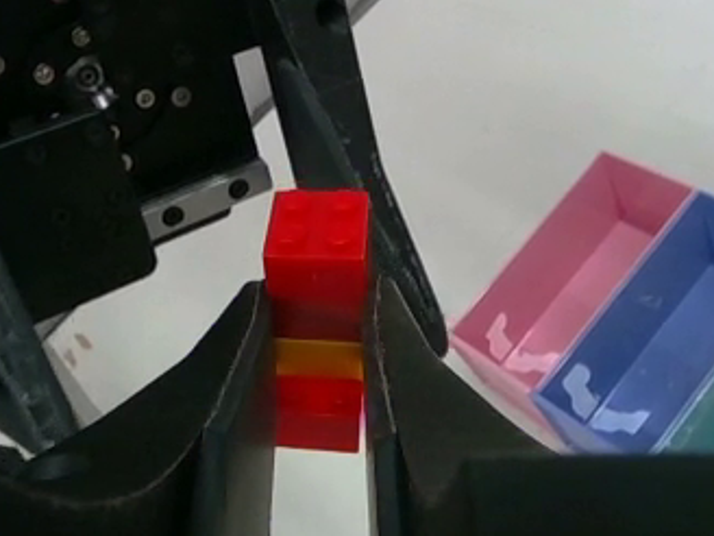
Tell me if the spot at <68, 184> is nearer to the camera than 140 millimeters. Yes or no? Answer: no
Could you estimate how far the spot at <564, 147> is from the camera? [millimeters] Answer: Depth: 683 millimeters.
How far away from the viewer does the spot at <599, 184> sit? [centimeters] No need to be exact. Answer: 58 centimeters.
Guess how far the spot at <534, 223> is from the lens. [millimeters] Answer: Roughly 656 millimeters from the viewpoint.
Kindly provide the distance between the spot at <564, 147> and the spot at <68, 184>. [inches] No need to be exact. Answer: ~21 inches
